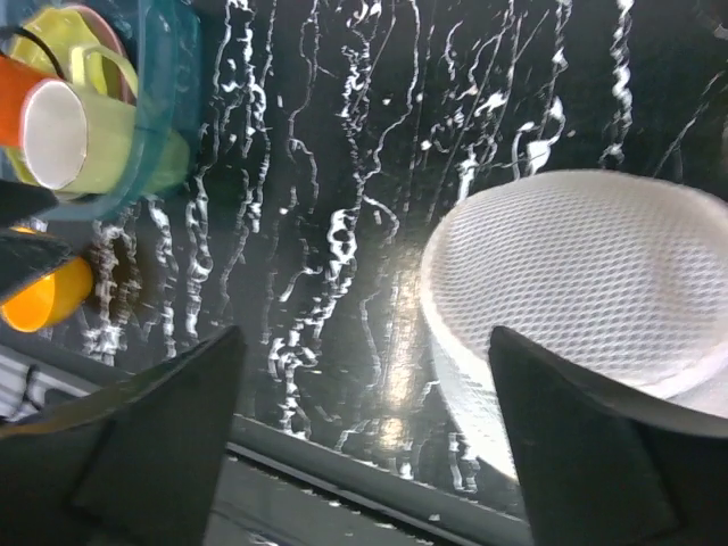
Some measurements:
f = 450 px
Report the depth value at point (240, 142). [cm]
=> 40.8 centimeters, roughly.
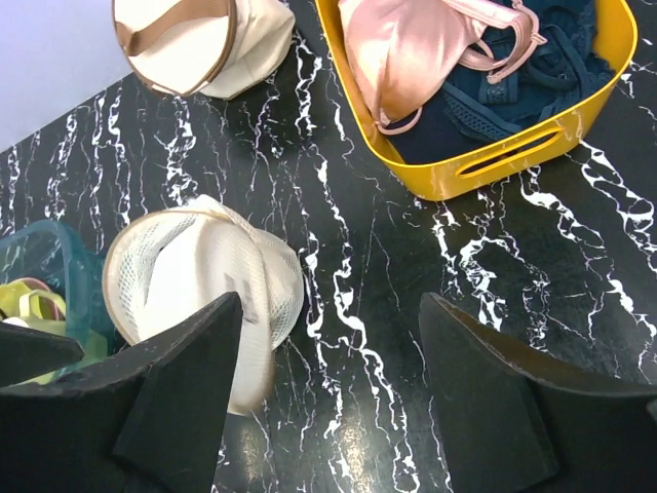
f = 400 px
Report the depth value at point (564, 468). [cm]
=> 6.1 centimeters, roughly.
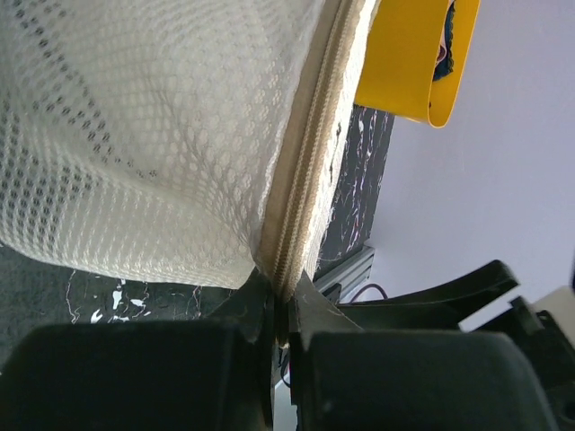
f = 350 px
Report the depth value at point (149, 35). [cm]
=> 13.6 centimeters, roughly.
